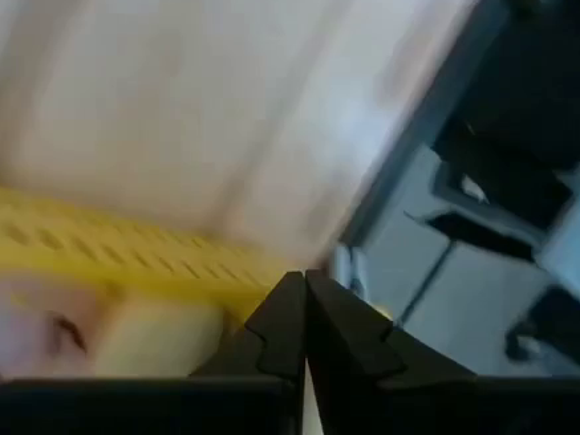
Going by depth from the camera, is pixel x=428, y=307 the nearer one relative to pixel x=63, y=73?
nope
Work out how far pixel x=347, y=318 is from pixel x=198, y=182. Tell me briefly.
The distance from pixel x=347, y=318 to pixel x=198, y=182 is 9.1 cm.
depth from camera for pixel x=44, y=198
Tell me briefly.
Along the camera's viewing axis, pixel x=44, y=198 is 12.6 cm out.
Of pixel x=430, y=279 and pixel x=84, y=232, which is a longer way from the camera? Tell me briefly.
Of pixel x=430, y=279 and pixel x=84, y=232, the more remote from the camera is pixel x=430, y=279.
